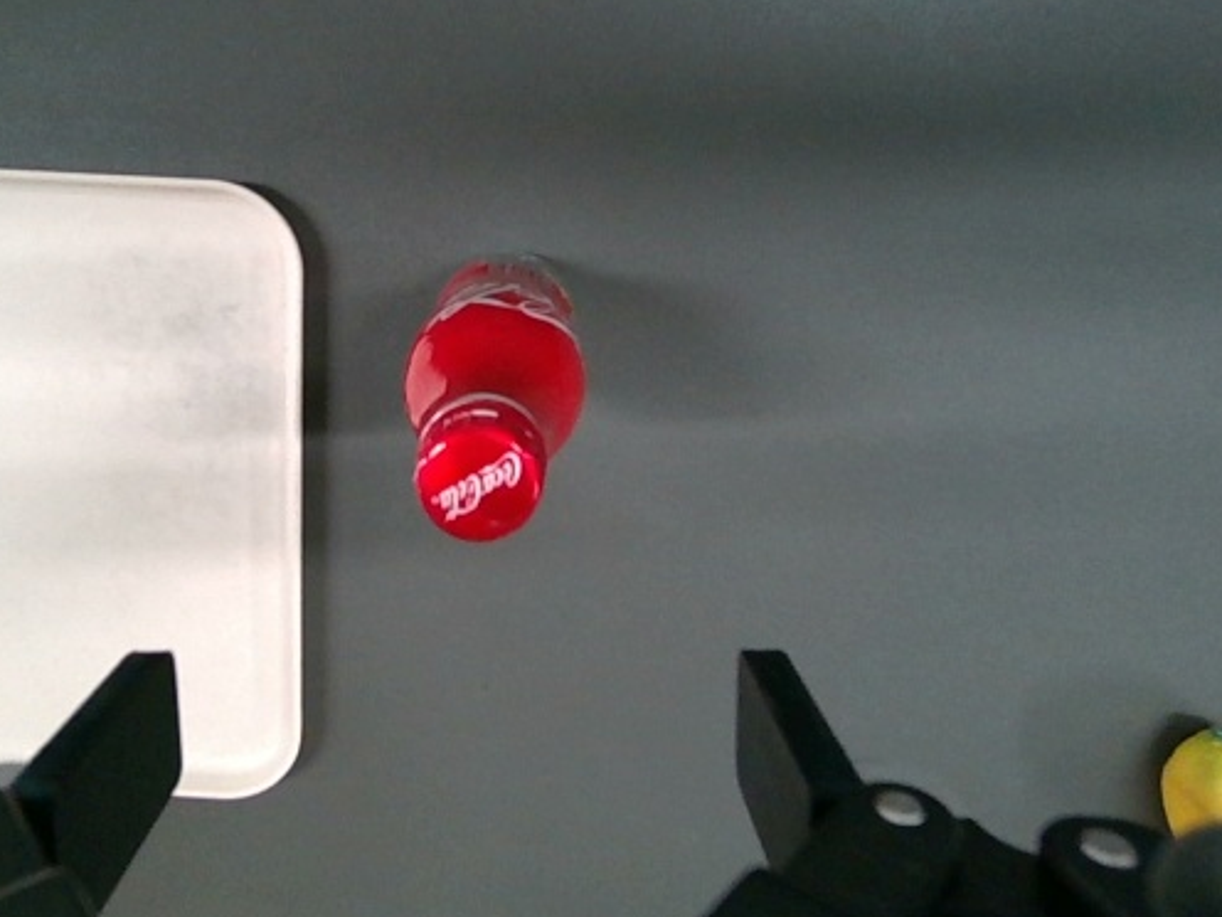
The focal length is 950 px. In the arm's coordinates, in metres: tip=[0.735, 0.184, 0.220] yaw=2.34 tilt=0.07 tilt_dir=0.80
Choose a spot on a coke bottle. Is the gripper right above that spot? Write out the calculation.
Coke bottle: pixel (491, 361)
Going straight down, the gripper lands at: (460, 555)
Error right in the image ≈ 0.007 m
Error up in the image ≈ 0.034 m
Image right, in the arm's axes = (cos(yaw), sin(yaw)) = (cos(2.34), sin(2.34)) = (-0.696, 0.718)
Image up, in the arm's axes = (-sin(yaw), cos(yaw)) = (-0.718, -0.696)
Move = error right × image right + error up × image up = 0.007 × (-0.696, 0.718) + 0.034 × (-0.718, -0.696) = (-0.029, -0.019) m
Goal = tip + move = (0.735, 0.184) + (-0.029, -0.019) = (0.706, 0.165) m
Distance to move = √((-0.029)² + (-0.019)²) = 0.035 m
Lined up (within 0.02 m)? 0.035 ≥ 0.02, so no
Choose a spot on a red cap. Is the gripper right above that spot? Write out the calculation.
Red cap: pixel (481, 452)
Going straight down, the gripper lands at: (460, 555)
Error right in the image ≈ 0.005 m
Error up in the image ≈ 0.023 m
Image right, in the arm's axes = (cos(yaw), sin(yaw)) = (cos(2.34), sin(2.34)) = (-0.696, 0.718)
Image up, in the arm's axes = (-sin(yaw), cos(yaw)) = (-0.718, -0.696)
Move = error right × image right + error up × image up = 0.005 × (-0.696, 0.718) + 0.023 × (-0.718, -0.696) = (-0.020, -0.012) m
Goal = tip + move = (0.735, 0.184) + (-0.020, -0.012) = (0.715, 0.172) m
Distance to move = √((-0.020)² + (-0.012)²) = 0.023 m
Lined up (within 0.02 m)? 0.023 ≥ 0.02, so no
